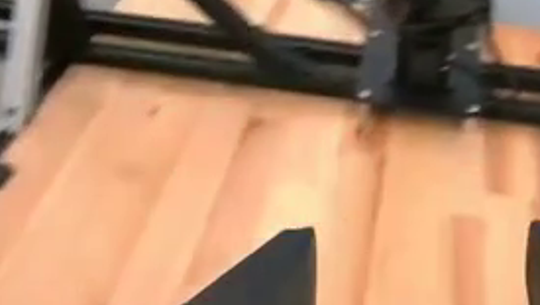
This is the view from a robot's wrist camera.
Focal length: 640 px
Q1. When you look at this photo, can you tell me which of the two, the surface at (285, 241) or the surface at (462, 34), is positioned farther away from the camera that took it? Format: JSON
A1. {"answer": "surface at (462, 34)"}

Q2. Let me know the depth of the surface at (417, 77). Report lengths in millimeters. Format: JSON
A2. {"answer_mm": 613}

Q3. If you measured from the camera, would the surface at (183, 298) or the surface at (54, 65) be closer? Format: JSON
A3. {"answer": "surface at (183, 298)"}

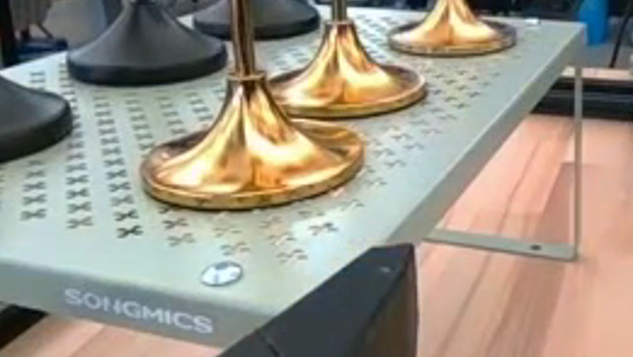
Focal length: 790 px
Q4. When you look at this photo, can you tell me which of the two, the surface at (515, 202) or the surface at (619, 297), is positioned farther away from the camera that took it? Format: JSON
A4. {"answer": "surface at (515, 202)"}

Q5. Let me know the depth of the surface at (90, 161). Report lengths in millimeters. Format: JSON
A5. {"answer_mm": 267}

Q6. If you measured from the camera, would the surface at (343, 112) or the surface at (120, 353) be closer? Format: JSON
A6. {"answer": "surface at (343, 112)"}

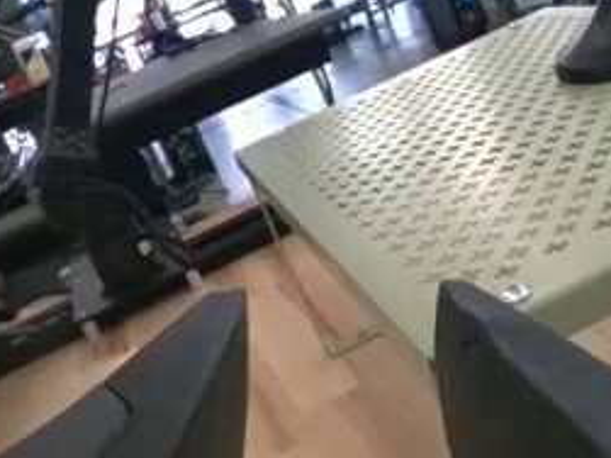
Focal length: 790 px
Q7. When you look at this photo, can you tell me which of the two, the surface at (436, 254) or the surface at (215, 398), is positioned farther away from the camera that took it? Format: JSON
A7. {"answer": "surface at (436, 254)"}

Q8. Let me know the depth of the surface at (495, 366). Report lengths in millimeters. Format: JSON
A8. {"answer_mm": 86}

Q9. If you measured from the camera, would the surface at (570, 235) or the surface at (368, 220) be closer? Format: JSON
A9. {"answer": "surface at (570, 235)"}

